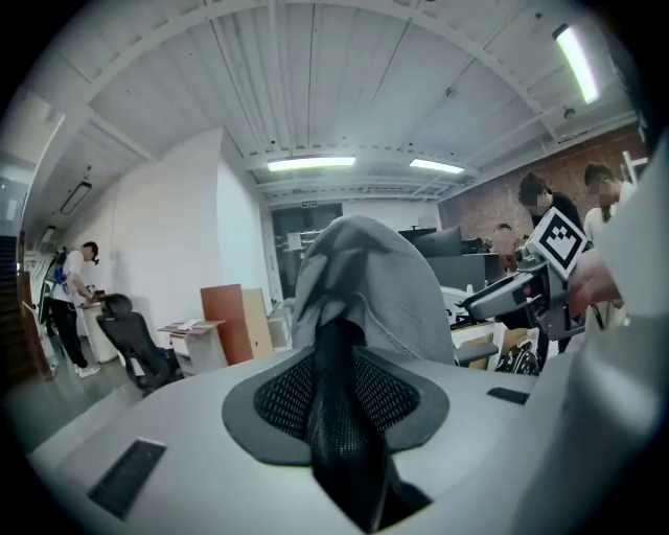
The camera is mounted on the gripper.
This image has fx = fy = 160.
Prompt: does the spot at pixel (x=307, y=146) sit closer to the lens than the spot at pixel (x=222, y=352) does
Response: nope

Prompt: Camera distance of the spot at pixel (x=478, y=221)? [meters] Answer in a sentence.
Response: Measured from the camera, the spot at pixel (x=478, y=221) is 3.13 m away.

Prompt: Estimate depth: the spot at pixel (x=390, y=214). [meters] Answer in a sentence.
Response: Seen from the camera, the spot at pixel (x=390, y=214) lies at a depth of 4.26 m.

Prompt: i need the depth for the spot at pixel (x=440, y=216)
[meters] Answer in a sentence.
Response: Seen from the camera, the spot at pixel (x=440, y=216) lies at a depth of 4.37 m.

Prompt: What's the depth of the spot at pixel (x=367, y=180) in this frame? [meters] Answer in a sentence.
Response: By my estimate, the spot at pixel (x=367, y=180) is 3.14 m from the camera.

